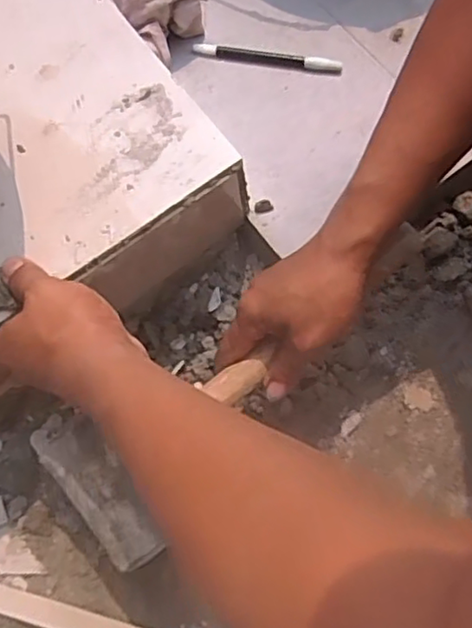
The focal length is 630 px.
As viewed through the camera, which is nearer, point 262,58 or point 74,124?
point 74,124

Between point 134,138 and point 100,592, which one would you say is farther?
point 100,592

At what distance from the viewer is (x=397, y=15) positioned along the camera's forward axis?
0.58 m

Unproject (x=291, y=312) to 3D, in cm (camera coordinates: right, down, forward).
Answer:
(3.7, -0.4, 41.9)

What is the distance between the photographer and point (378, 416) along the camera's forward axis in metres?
0.56

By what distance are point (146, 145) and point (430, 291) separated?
29.5cm

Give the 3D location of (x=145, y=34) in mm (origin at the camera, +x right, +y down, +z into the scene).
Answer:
(-84, -261, 551)

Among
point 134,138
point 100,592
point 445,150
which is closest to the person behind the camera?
point 445,150

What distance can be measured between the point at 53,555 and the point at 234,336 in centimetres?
24.6

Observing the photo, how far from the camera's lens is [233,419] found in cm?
28.0

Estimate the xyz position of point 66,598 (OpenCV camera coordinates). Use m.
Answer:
(-0.132, 0.217, 0.548)

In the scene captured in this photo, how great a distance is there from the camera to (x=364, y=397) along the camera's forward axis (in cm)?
57.2

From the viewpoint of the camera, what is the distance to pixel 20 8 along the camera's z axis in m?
0.49

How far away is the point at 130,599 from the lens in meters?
0.54

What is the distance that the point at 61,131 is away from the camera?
463 millimetres

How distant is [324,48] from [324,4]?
0.06m

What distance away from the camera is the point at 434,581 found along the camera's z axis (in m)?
0.19

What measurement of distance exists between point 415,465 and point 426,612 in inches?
15.27

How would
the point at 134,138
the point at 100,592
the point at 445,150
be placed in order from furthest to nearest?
the point at 100,592 > the point at 134,138 > the point at 445,150

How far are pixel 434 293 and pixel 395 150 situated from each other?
0.745 feet

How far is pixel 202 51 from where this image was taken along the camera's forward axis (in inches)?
22.75

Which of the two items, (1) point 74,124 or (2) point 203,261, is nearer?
(1) point 74,124

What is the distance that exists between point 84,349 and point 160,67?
0.786 ft
